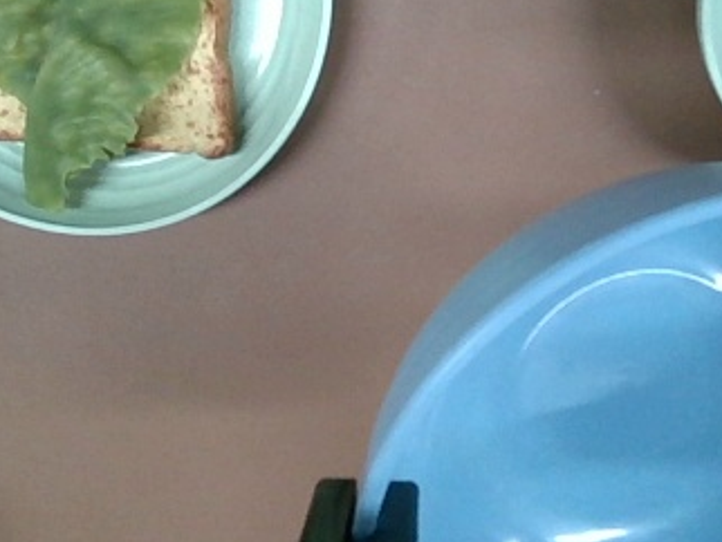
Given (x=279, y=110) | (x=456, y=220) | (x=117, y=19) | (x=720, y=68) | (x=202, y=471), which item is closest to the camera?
(x=720, y=68)

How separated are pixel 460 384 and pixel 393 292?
202 millimetres

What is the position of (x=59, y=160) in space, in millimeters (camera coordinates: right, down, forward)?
(-116, -43, 343)

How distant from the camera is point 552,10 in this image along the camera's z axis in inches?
13.46

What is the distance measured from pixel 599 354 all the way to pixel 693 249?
3.1cm

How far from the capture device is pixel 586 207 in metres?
0.151

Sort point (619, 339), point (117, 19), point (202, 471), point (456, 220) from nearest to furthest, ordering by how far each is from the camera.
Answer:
point (619, 339) < point (117, 19) < point (456, 220) < point (202, 471)

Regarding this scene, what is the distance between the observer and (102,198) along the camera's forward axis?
0.369 metres

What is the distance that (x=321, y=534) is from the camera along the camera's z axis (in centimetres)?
14.1

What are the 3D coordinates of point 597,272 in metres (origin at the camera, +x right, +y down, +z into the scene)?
(0.051, 0.000, 0.184)

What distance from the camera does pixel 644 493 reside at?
0.659ft

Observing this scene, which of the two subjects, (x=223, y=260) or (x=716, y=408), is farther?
(x=223, y=260)

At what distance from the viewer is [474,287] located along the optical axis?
0.151m

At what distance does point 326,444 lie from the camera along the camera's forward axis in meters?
0.416

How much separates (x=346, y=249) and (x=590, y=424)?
199 millimetres

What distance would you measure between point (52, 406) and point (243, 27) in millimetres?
201

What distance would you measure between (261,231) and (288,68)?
75mm

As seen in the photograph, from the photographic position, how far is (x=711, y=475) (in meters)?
0.198

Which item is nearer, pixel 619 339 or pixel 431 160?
pixel 619 339

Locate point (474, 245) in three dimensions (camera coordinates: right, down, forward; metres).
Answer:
(0.050, -0.011, 0.377)

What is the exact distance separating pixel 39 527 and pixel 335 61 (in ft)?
0.893

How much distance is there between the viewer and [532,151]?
1.187 feet
